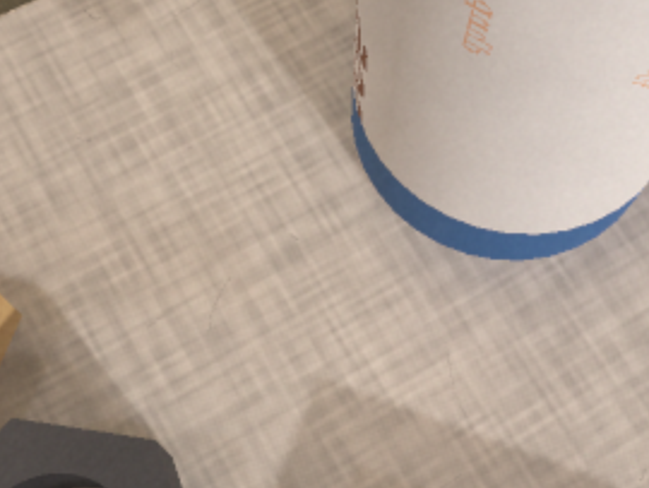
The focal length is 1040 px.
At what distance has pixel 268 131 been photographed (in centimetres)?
20.2

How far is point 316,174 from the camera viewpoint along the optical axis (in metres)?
0.199

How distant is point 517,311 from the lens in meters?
0.190

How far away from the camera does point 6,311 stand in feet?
0.593

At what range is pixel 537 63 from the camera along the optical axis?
125mm

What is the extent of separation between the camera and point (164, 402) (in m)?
0.184

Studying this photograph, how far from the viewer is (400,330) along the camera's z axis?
188 millimetres

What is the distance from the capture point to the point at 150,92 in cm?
20.4
